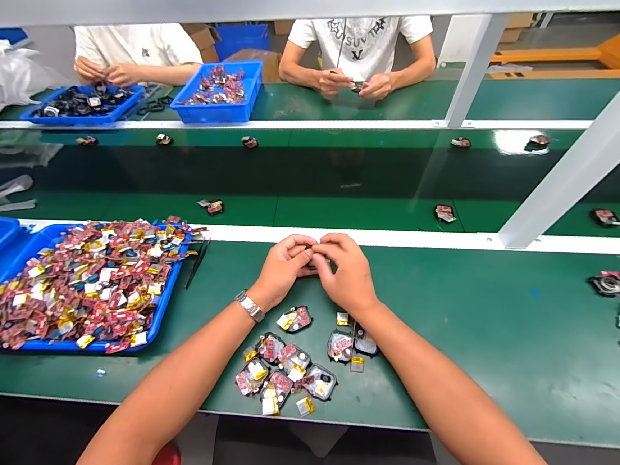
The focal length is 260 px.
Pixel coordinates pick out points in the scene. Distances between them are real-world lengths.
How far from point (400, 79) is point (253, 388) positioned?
0.95 metres

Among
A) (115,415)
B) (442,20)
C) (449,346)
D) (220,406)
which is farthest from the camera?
(442,20)

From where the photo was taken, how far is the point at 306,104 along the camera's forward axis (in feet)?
2.94

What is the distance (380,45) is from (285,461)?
1.26 metres

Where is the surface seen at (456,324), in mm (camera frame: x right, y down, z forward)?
(238, 150, 423)

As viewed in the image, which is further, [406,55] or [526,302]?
[406,55]

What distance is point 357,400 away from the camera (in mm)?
371

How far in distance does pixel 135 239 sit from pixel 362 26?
0.99 metres

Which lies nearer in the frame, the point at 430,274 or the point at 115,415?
the point at 115,415

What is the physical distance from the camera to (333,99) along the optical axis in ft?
3.33

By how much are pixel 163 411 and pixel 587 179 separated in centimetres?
64.5

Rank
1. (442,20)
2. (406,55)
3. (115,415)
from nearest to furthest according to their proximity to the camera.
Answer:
(115,415), (406,55), (442,20)

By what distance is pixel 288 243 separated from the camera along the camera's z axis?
451 millimetres

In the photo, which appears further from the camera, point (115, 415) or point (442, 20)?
point (442, 20)

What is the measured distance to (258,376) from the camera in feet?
1.27

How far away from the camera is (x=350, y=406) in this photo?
1.205 ft

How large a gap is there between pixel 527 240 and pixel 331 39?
92.3cm

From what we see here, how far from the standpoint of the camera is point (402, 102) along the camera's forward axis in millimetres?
1045

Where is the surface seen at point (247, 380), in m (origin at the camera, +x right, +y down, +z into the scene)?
(-0.092, 0.217, 0.382)

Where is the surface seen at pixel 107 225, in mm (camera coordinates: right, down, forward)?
(-395, -14, 508)

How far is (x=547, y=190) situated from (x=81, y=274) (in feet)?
2.51

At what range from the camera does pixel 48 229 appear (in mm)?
537

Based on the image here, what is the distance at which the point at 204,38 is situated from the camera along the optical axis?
2086mm
